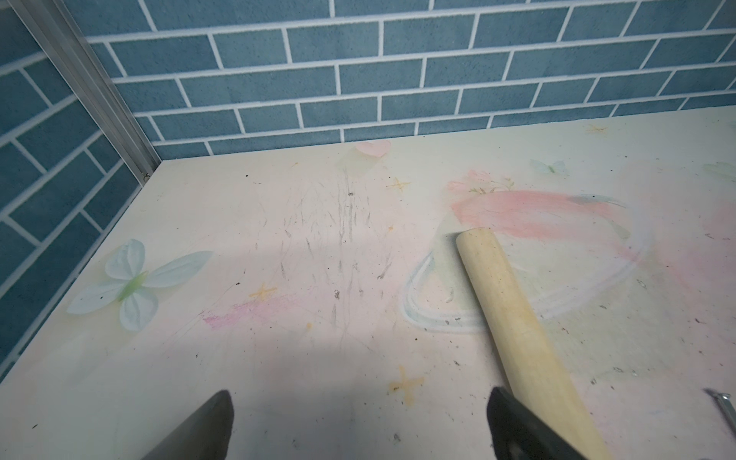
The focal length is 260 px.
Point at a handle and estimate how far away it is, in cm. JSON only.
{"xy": [540, 380], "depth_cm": 15.2}
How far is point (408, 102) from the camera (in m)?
0.376
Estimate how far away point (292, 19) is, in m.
0.293
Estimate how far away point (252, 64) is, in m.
0.315
